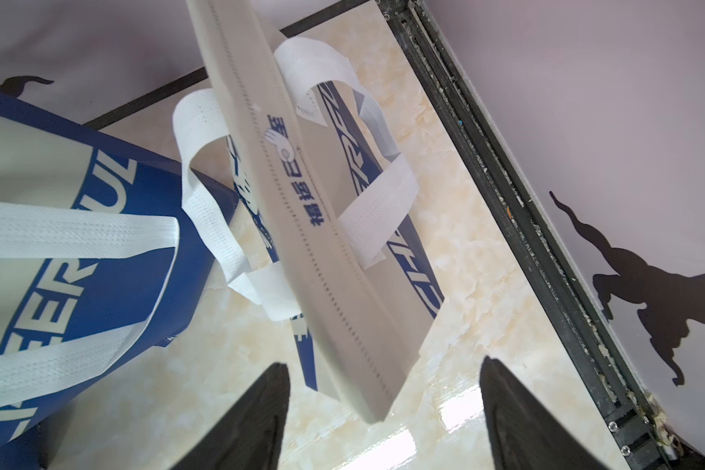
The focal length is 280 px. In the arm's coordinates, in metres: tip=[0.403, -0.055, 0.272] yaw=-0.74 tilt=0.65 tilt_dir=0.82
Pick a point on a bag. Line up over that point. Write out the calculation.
Bag: at (104, 273)
Where the gripper would land: (384, 304)
Offset right in the picture ≈ -0.204 m
Offset up in the picture ≈ 0.033 m
Picture right, in the arm's axes = (cos(yaw), sin(yaw)) = (cos(-0.74), sin(-0.74)) = (0.738, -0.674)
Picture up, in the arm's axes = (-sin(yaw), cos(yaw)) = (0.674, 0.738)
Move = offset right × picture right + offset up × picture up = -0.204 × (0.738, -0.674) + 0.033 × (0.674, 0.738) = (-0.128, 0.162) m
Target = tip + move = (0.403, -0.055) + (-0.128, 0.162) = (0.275, 0.107) m
Distance to move = √((-0.128)² + 0.162²) = 0.206 m
Lined up before the move (within 0.02 m)? 0.206 ≥ 0.02, so no
